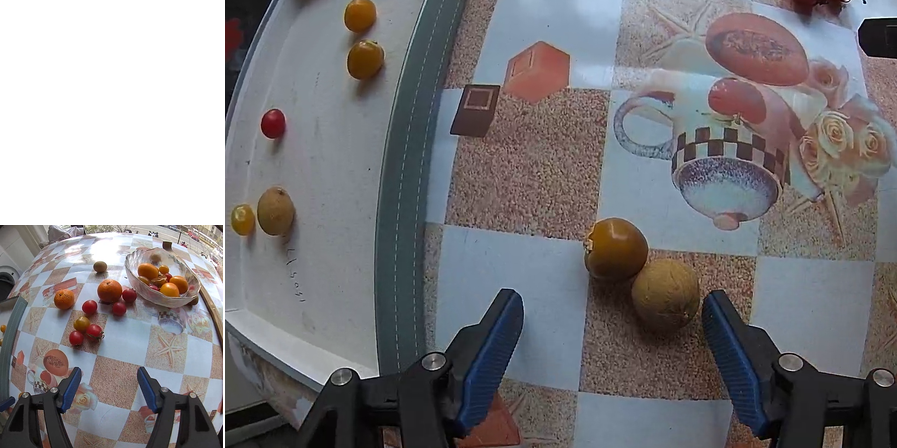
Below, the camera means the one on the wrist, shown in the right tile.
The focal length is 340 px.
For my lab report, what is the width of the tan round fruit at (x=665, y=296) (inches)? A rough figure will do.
1 inch
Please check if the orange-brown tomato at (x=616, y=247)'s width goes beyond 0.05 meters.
no
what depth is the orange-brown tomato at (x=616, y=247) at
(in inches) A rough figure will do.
4 inches
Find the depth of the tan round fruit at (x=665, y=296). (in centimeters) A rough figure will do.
11 centimeters
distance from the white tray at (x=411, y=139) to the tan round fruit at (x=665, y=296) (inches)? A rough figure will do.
5 inches
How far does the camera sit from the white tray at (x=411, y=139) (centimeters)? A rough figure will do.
12 centimeters
